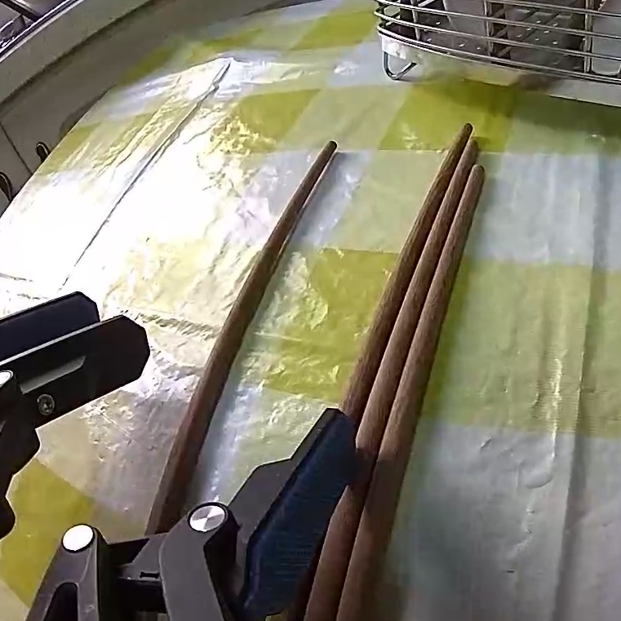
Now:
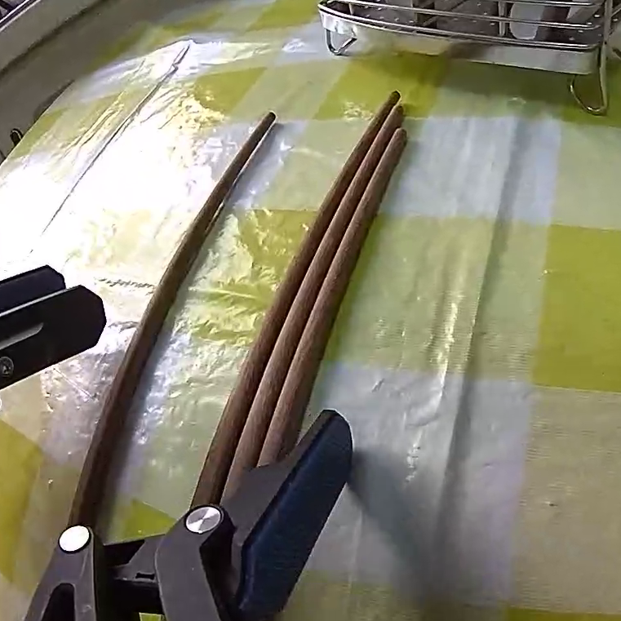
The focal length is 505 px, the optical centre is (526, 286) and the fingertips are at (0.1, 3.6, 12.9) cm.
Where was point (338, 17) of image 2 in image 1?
[398, 41]
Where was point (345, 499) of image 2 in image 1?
[457, 565]
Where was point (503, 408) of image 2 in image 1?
[616, 466]
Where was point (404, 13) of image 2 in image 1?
[477, 42]
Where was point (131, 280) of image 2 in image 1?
[187, 320]
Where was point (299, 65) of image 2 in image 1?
[354, 89]
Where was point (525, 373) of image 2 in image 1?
out of view
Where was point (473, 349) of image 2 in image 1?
[582, 406]
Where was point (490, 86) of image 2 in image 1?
[566, 121]
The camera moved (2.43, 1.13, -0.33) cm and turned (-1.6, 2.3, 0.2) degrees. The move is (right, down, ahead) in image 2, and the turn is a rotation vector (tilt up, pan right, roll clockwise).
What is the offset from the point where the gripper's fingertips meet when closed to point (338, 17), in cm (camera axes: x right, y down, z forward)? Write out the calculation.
Same point in image 1: (398, 41)
Lens distortion: too large to triangulate
Depth by eye ~ 21.3 cm
Right of the camera ~ -9.4 cm
Down from the camera ~ -13.4 cm
From the fingertips = (right, down, depth) - fingertips = (-9.4, -13.4, 21.3) - (0.1, 3.6, 12.9) = (-9.5, -17.0, 8.4) cm
Between the fingers? no
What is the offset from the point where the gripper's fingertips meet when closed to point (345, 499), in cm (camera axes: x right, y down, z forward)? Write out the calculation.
Same point in image 1: (457, 565)
Lens distortion: too large to triangulate
Depth by eye ~ 11.3 cm
Right of the camera ~ -4.5 cm
Down from the camera ~ 5.4 cm
From the fingertips = (right, down, depth) - fingertips = (-4.5, 5.4, 11.3) - (0.1, 3.6, 12.9) = (-4.6, 1.8, -1.6) cm
Between the fingers? maybe
